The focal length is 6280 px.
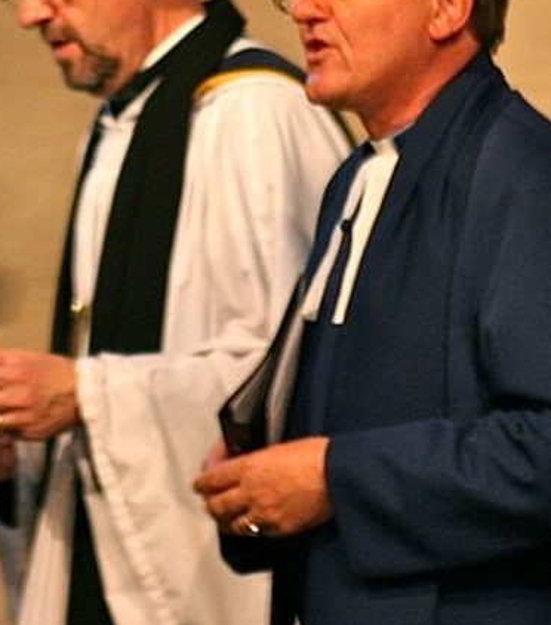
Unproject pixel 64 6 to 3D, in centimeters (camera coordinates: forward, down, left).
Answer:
(1211, -59, 41)

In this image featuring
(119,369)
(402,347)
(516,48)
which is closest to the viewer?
(402,347)

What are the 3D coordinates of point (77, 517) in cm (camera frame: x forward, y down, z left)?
(1199, 39, 38)

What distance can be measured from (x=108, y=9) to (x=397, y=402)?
10.9 ft

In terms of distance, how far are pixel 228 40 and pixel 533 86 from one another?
2769 millimetres

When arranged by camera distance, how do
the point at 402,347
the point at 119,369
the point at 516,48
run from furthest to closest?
the point at 516,48 > the point at 119,369 > the point at 402,347

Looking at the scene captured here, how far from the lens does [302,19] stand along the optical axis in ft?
31.3

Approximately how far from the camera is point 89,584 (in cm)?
1187

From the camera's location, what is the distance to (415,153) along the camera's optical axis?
9181mm

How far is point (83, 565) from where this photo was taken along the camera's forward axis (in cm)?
1190

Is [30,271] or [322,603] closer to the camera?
[322,603]

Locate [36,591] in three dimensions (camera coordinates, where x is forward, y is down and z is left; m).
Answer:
(12.08, 0.54, 0.46)

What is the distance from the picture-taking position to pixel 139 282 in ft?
39.4

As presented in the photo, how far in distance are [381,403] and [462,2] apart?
2.31 ft

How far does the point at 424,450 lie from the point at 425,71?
0.87 m

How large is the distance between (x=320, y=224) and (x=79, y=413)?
5.39 feet

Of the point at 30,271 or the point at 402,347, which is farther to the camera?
the point at 30,271

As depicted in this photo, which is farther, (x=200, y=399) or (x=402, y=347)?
(x=200, y=399)

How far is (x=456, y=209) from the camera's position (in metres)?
8.97

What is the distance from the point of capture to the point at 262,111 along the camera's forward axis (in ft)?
39.2

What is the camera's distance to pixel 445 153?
9.10 meters

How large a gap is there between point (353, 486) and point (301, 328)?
2.21 feet

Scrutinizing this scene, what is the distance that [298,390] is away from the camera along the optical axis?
9.46 m
